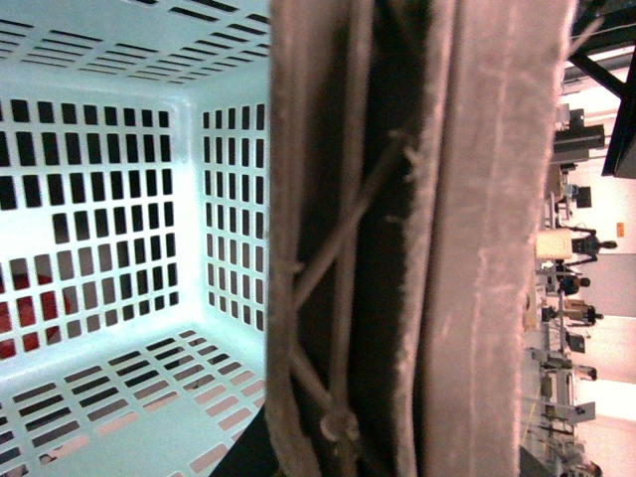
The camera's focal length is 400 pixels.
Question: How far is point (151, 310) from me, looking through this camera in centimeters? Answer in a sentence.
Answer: The z-distance from the camera to point (151, 310) is 8.9 cm.

